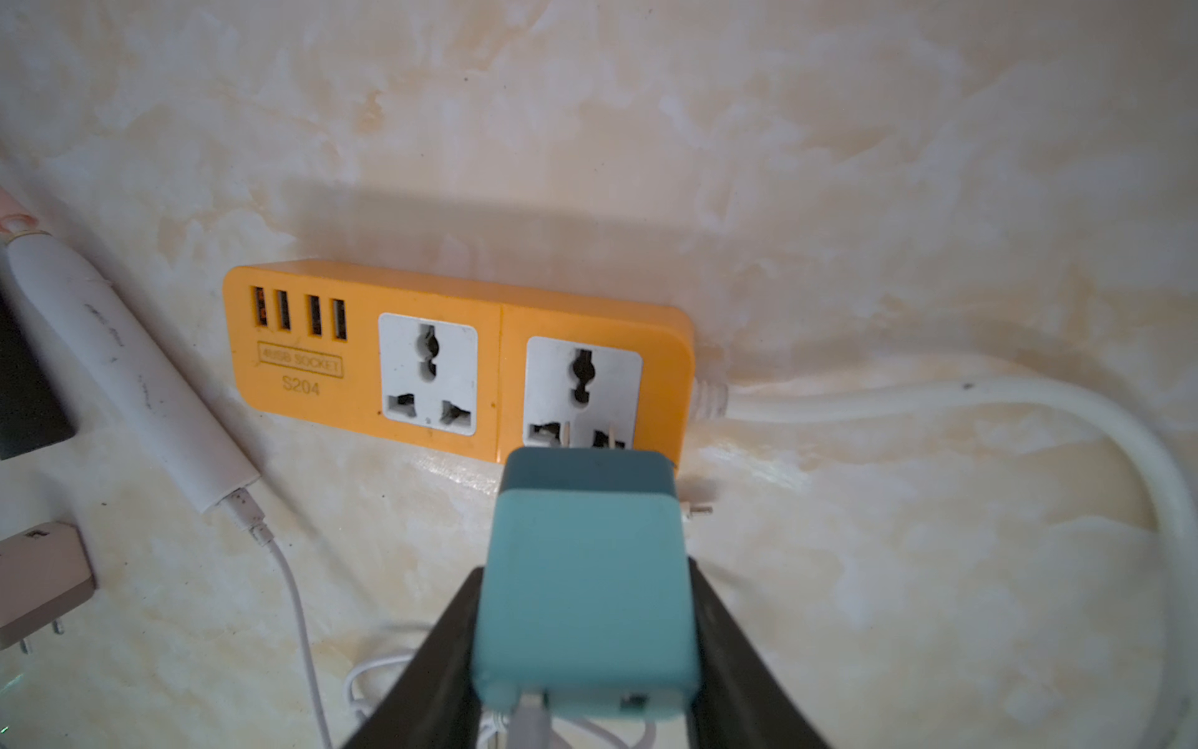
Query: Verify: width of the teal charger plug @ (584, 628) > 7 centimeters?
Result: no
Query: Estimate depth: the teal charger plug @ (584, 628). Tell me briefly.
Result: The range from the camera to the teal charger plug @ (584, 628) is 7.4 centimeters.
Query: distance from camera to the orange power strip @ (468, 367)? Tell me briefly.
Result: In this image, the depth of the orange power strip @ (468, 367) is roughly 12.6 centimeters.
